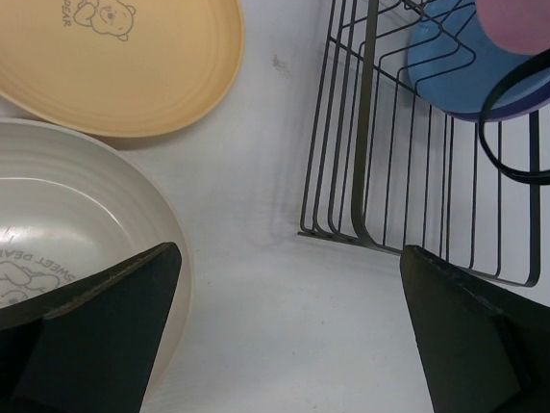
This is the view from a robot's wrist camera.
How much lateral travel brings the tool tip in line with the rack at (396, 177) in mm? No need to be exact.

right: 110

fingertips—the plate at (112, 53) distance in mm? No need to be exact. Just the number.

219

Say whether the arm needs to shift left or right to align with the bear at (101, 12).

left

